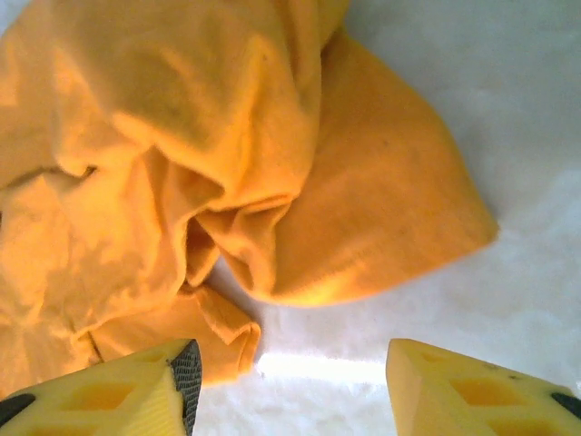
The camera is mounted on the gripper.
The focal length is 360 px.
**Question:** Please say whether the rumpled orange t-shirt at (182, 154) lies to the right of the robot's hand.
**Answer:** nope

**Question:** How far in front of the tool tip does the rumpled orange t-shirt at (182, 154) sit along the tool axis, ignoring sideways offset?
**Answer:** 4.2 centimeters

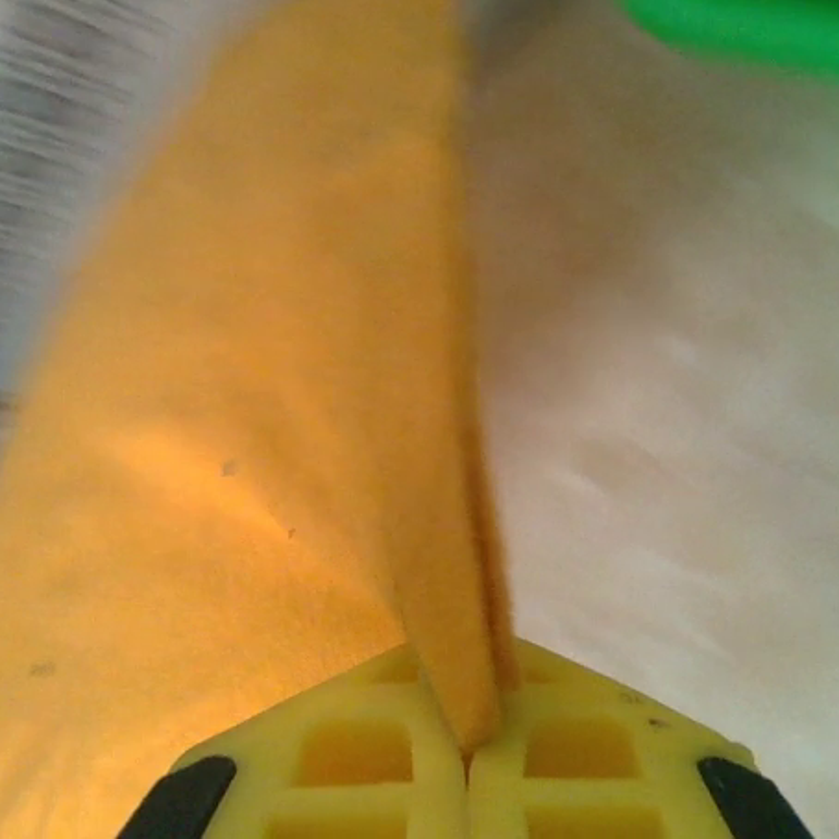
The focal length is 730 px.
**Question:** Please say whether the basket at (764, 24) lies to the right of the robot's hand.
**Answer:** yep

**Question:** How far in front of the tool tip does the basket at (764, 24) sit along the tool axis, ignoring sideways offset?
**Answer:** 17.0 centimeters

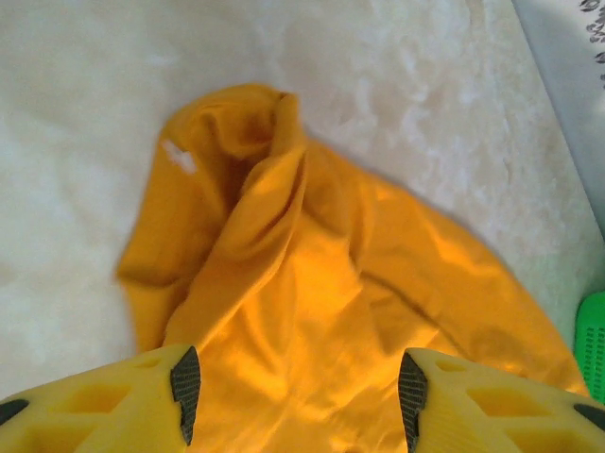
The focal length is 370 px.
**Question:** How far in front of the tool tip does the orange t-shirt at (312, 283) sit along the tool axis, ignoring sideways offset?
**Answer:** 11.7 centimeters

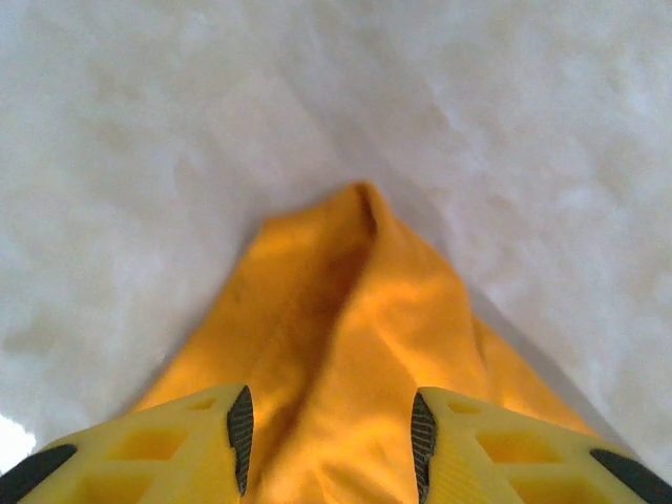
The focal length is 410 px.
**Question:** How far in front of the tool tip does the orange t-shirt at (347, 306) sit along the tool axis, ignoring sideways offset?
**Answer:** 3.8 centimeters

